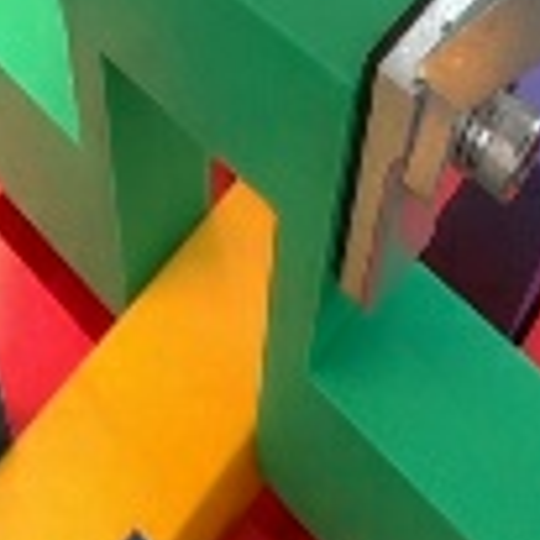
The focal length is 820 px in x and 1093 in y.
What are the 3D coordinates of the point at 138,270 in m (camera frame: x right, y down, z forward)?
(-0.031, 0.000, 0.193)

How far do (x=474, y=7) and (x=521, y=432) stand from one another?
0.07 meters

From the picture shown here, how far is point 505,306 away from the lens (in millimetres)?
210

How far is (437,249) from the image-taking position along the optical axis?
0.715 feet

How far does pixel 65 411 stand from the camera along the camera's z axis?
176mm

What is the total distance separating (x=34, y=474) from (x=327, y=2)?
0.327 ft

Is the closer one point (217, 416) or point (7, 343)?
point (217, 416)

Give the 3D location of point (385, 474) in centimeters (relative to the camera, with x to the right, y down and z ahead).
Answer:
(2.0, 2.8, 14.9)

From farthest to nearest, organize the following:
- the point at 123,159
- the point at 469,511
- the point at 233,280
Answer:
the point at 233,280 → the point at 123,159 → the point at 469,511

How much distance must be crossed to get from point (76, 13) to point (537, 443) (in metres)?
0.10

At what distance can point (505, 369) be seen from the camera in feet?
0.51

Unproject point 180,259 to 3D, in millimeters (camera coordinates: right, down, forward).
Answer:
(-22, -2, 197)

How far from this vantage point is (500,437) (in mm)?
148

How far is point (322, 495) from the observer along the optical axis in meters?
0.17

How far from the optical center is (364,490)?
0.16 m

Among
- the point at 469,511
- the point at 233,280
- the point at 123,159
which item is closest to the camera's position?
the point at 469,511

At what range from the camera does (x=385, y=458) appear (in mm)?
146

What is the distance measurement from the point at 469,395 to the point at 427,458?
0.01 m

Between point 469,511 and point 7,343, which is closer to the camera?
point 469,511

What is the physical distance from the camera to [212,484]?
0.568ft

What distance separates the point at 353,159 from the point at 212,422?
0.242 feet
